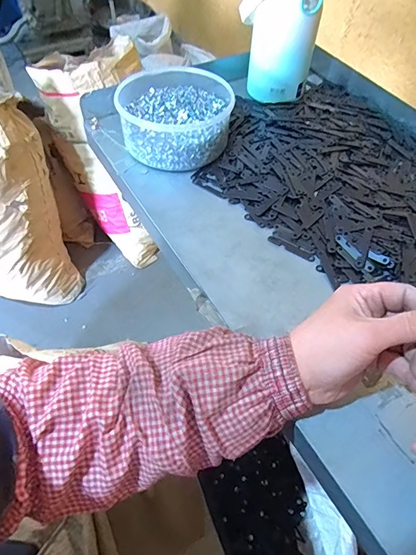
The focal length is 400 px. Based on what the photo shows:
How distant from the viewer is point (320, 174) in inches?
19.55

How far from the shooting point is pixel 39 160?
1154mm

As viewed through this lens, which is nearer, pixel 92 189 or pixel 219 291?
pixel 219 291

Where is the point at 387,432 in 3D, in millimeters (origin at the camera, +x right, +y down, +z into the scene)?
(144, 124, 322)

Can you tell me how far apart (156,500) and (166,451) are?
24.3cm

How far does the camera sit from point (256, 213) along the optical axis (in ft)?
1.54

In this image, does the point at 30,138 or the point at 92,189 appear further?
the point at 92,189

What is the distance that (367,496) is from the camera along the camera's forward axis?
296mm

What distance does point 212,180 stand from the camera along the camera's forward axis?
0.51m

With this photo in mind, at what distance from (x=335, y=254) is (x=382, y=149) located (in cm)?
21.4

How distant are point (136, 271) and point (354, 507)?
1.29 m

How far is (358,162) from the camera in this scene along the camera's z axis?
0.52m

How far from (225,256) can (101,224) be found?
1.14m

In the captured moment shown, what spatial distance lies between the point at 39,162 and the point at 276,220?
929 mm

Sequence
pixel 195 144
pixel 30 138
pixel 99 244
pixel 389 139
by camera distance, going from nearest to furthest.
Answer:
pixel 195 144 → pixel 389 139 → pixel 30 138 → pixel 99 244

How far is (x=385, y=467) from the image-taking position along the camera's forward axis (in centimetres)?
30.6

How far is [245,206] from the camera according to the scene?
481 mm

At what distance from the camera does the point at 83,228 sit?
1.57 meters

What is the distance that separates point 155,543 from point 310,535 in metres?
0.29

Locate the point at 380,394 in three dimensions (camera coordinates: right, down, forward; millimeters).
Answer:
(147, 100, 340)

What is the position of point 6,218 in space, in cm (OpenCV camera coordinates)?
(-57.2, -16.6, 113.4)

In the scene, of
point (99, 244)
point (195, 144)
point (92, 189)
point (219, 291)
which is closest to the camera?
point (219, 291)

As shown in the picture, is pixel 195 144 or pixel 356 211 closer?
pixel 356 211
